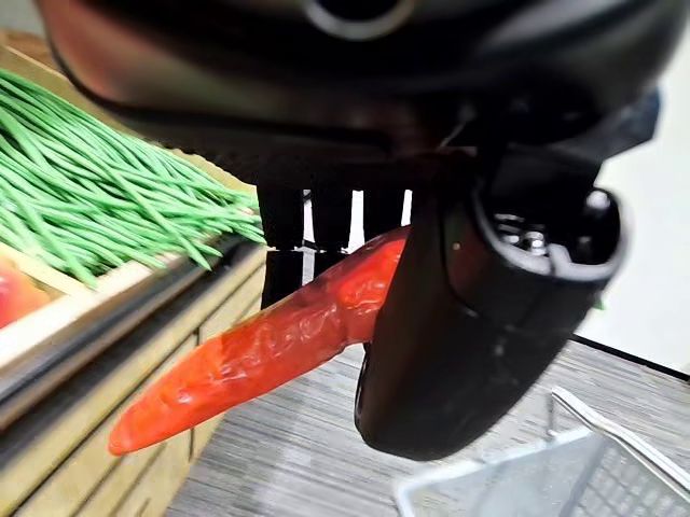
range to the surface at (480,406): 6 cm
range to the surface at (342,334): 10 cm
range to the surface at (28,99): 36 cm
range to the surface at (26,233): 25 cm
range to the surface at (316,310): 10 cm
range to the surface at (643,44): 4 cm
